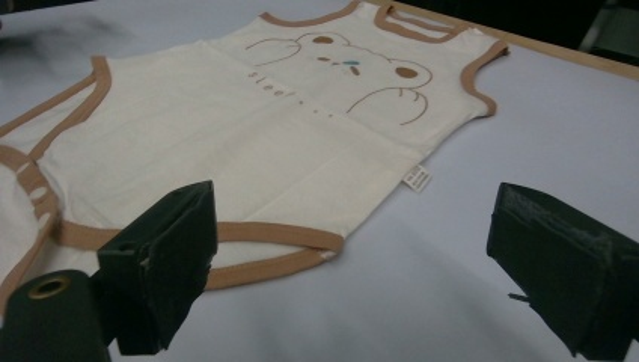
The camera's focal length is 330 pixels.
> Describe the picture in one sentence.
A cream sleeveless baby bodysuit with brown trim and a bear drawing lies on a white surface, with two dark gripper fingers in the foreground.
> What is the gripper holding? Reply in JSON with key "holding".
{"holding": null}
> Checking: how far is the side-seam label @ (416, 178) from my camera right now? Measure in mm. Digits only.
203
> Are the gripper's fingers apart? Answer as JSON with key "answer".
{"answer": "yes"}
